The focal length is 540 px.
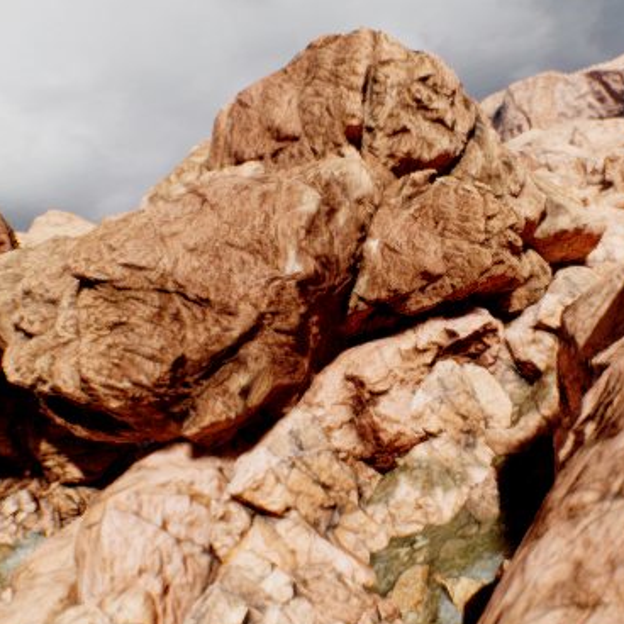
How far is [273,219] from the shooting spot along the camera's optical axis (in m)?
34.0

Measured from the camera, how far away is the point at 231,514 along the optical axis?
114 ft

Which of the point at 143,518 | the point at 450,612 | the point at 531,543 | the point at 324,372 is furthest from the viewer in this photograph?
the point at 324,372

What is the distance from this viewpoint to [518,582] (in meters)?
7.03

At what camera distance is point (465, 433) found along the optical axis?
39463 mm

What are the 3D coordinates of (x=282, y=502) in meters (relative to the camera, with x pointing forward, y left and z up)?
(34.81, 1.55, -11.75)

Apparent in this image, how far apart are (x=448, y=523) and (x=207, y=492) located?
15231mm

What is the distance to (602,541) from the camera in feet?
20.5

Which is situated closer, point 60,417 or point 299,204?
point 299,204

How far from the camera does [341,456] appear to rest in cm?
3768

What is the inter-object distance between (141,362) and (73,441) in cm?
3950

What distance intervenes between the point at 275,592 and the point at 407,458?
1312 centimetres

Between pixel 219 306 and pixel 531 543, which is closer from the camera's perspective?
pixel 531 543

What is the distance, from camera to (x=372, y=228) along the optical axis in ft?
131

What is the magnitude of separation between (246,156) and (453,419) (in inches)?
1045

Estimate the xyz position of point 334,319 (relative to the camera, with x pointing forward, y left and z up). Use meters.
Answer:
(40.51, -1.95, -0.50)

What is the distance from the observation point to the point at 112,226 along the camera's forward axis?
35556 mm

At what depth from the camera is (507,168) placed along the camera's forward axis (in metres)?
41.3

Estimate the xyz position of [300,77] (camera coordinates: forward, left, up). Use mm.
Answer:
(45327, 657, 19649)

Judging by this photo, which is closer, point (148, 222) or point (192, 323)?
point (192, 323)

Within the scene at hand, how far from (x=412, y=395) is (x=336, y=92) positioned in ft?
77.7

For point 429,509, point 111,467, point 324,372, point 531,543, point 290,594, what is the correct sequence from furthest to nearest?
point 111,467 > point 324,372 > point 429,509 > point 290,594 > point 531,543

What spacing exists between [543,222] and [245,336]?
26336 mm
